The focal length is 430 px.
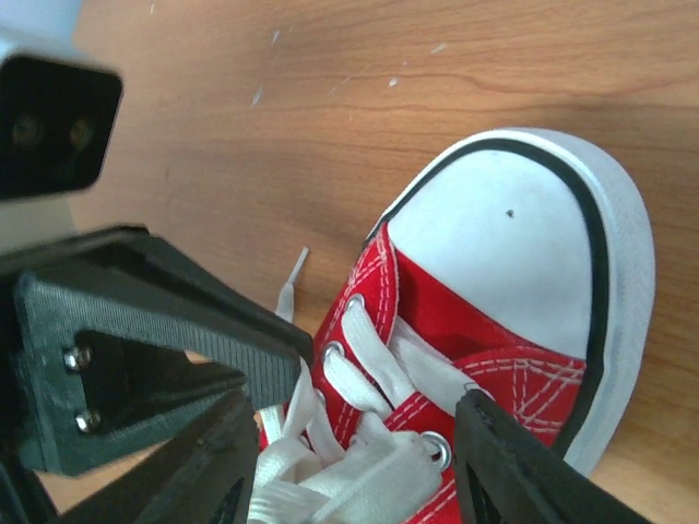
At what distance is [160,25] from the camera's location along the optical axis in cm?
36.4

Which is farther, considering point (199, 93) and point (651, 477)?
point (199, 93)

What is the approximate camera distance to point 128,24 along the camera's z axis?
40.9 centimetres

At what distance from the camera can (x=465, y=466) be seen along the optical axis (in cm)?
8.4

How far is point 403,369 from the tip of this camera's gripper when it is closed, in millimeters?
28

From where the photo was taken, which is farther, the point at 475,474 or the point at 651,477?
the point at 651,477

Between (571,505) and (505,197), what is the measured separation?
0.241 ft

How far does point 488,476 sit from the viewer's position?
71 millimetres

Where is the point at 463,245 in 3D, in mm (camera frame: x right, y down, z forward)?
(30, -4, 113)

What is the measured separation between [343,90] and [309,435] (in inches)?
6.42

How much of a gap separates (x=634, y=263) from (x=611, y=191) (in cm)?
1.7

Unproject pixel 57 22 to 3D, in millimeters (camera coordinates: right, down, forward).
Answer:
(-380, -310, 550)

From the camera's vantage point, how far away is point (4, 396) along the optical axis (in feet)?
0.407

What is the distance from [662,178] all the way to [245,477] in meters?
0.139

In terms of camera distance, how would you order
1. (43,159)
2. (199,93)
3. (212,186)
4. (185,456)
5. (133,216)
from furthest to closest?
(133,216)
(199,93)
(212,186)
(43,159)
(185,456)

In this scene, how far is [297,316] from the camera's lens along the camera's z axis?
20.6 centimetres

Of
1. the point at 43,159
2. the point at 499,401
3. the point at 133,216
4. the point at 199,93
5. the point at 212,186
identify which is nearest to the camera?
the point at 499,401

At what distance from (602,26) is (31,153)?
7.29 inches

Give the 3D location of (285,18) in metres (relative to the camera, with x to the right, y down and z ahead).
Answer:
(-0.039, -0.146, 0.255)

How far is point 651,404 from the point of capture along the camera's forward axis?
11.9 cm

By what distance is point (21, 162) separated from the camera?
0.391ft

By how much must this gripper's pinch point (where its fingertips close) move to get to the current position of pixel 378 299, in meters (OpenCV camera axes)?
(0.007, -0.023, 0.031)

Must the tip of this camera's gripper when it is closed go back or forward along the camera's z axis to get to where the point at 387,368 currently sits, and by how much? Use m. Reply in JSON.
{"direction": "forward", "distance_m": 0.025}

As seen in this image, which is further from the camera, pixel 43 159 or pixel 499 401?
pixel 43 159

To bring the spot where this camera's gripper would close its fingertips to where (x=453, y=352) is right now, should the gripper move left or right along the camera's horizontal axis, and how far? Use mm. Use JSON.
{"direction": "right", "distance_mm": 27}

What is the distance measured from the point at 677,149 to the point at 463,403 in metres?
0.104

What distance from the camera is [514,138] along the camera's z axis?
4.31 inches
